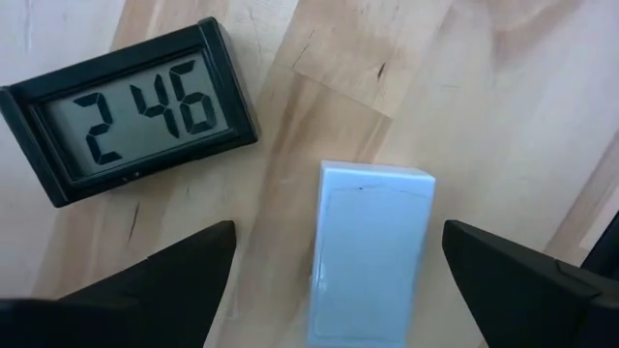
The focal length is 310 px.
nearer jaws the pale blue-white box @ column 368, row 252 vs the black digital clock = pale blue-white box
